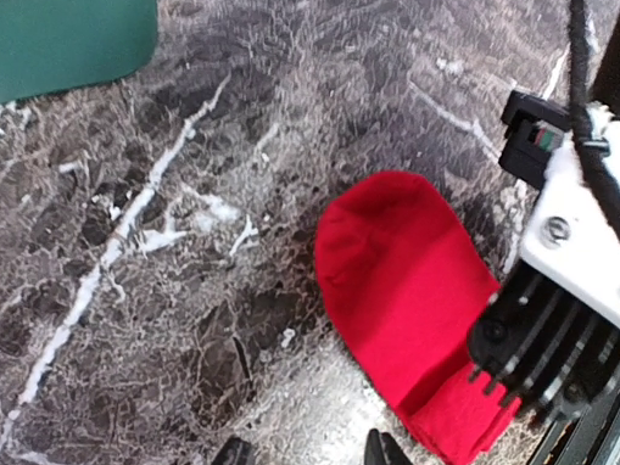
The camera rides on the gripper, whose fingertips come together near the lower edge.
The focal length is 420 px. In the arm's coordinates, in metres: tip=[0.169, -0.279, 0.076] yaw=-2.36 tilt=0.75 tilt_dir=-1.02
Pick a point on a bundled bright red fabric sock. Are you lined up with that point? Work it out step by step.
Bundled bright red fabric sock: at (406, 284)
Where the gripper would land if lowered vertically: (271, 415)
Error right in the picture ≈ 0.056 m
Error up in the picture ≈ 0.053 m
Picture right, in the arm's axes = (cos(yaw), sin(yaw)) = (cos(-2.36), sin(-2.36)) = (-0.710, -0.704)
Picture up, in the arm's axes = (-sin(yaw), cos(yaw)) = (0.704, -0.710)
Move = error right * picture right + error up * picture up = 0.056 * (-0.710, -0.704) + 0.053 * (0.704, -0.710) = (-0.002, -0.077) m
Goal = tip + move = (0.169, -0.279) + (-0.002, -0.077) = (0.167, -0.356) m
Distance to move = sqrt((-0.002)^2 + (-0.077)^2) = 0.077 m
Lined up (within 0.02 m)? 0.077 >= 0.02, so no
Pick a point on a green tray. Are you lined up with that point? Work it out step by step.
Green tray: at (27, 16)
Where the gripper would land if lowered vertically: (271, 415)
Error right in the picture ≈ -0.100 m
Error up in the picture ≈ 0.133 m
Picture right, in the arm's axes = (cos(yaw), sin(yaw)) = (cos(-2.36), sin(-2.36)) = (-0.710, -0.704)
Picture up, in the arm's axes = (-sin(yaw), cos(yaw)) = (0.704, -0.710)
Move = error right * picture right + error up * picture up = -0.100 * (-0.710, -0.704) + 0.133 * (0.704, -0.710) = (0.165, -0.024) m
Goal = tip + move = (0.169, -0.279) + (0.165, -0.024) = (0.334, -0.303) m
Distance to move = sqrt(0.165^2 + (-0.024)^2) = 0.167 m
Lined up (within 0.02 m)? 0.167 >= 0.02, so no
